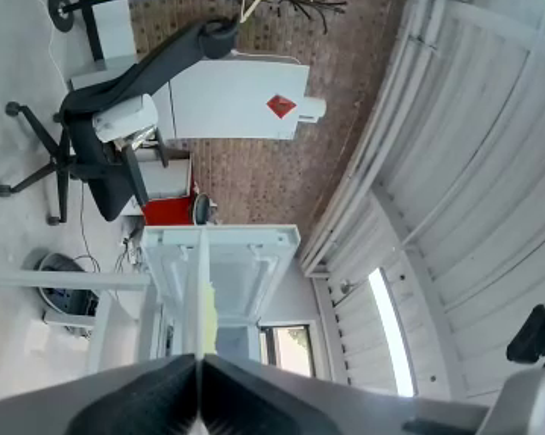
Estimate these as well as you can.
depth reading for the point at (34, 338) ... 1.8 feet
depth reading for the point at (87, 155) ... 2.1 feet
depth reading for the point at (357, 108) ... 6.7 feet
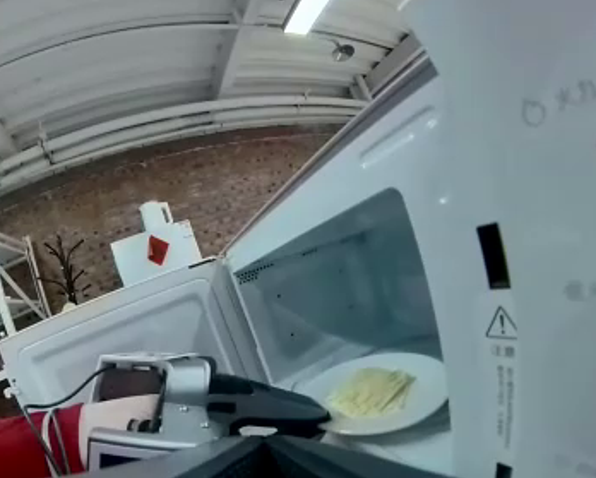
depth reading for the point at (220, 285) ... 1.1 feet
depth reading for the point at (315, 129) ... 9.6 feet
depth reading for the point at (124, 148) ... 5.8 feet
